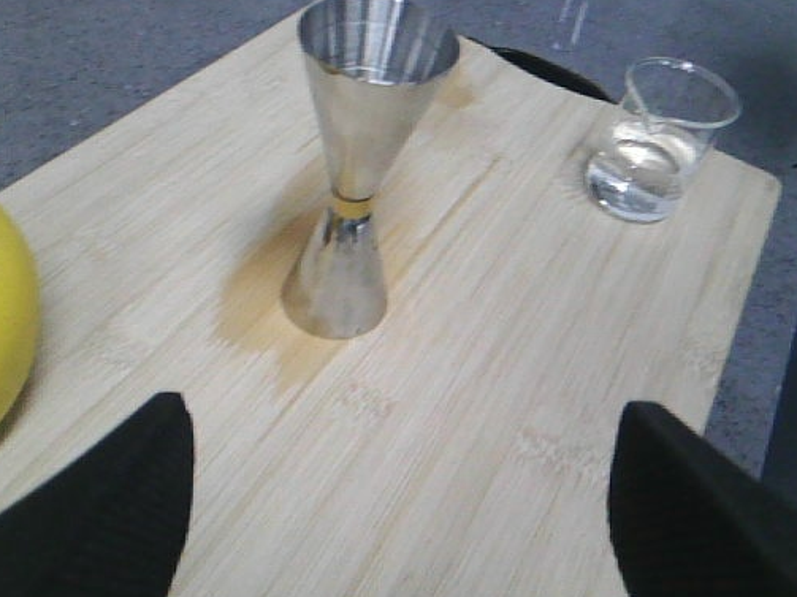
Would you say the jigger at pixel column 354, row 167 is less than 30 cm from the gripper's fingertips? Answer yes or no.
yes
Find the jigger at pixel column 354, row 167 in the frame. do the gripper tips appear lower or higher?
lower
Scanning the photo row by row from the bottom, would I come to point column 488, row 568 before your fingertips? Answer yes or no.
yes
